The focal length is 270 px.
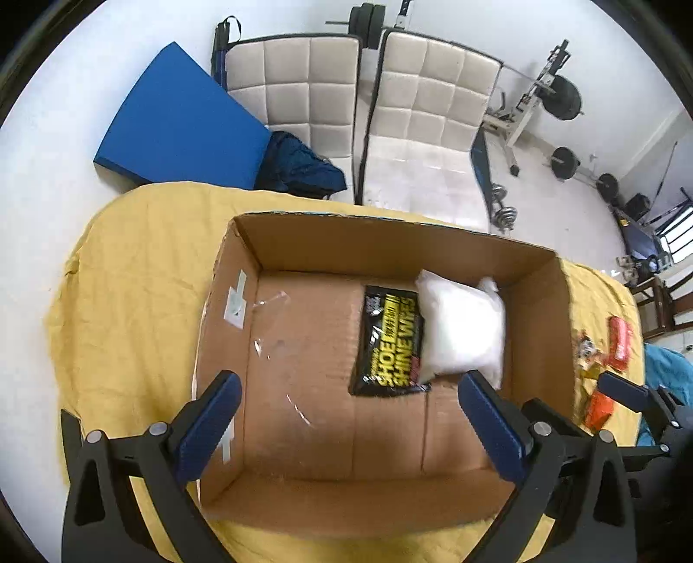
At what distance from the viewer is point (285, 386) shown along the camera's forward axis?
0.863 ft

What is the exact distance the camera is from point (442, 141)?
0.824m

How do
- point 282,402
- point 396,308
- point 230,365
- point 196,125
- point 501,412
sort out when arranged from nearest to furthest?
point 501,412 → point 230,365 → point 282,402 → point 396,308 → point 196,125

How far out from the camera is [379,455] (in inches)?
9.74

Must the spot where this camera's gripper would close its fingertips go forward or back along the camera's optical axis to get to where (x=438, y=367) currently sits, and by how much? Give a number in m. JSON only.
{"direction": "forward", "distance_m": 0.096}

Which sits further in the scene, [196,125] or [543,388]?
[196,125]

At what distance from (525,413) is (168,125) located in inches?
25.25

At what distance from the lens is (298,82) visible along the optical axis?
549 mm

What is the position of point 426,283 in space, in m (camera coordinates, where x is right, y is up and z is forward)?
(0.077, 0.010, 0.253)

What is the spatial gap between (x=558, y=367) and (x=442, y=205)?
0.644 metres

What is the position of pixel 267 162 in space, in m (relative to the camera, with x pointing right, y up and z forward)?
(-0.224, 0.359, 0.641)

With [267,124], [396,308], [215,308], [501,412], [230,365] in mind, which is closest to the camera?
[501,412]

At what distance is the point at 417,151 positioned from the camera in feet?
2.716

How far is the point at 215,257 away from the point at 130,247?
14.9 centimetres

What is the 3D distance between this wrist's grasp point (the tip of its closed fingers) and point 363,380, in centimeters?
14.1

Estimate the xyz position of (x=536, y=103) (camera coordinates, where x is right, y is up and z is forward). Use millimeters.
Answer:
(1255, 1273, 1085)

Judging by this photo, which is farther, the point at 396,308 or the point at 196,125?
the point at 196,125

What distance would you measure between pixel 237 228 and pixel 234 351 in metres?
0.113

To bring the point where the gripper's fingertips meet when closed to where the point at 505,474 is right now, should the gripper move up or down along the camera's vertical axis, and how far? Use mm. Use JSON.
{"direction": "down", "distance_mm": 23}

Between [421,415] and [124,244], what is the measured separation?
1.489 ft

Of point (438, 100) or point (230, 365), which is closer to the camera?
point (230, 365)

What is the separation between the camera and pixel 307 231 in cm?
22.4

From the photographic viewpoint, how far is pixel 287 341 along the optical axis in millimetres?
277

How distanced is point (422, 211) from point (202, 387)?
2.368ft

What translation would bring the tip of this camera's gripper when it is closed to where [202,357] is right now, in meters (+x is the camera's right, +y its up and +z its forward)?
(-0.109, -0.013, 0.042)

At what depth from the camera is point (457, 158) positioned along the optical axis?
837 mm

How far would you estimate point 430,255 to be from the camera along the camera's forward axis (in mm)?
253
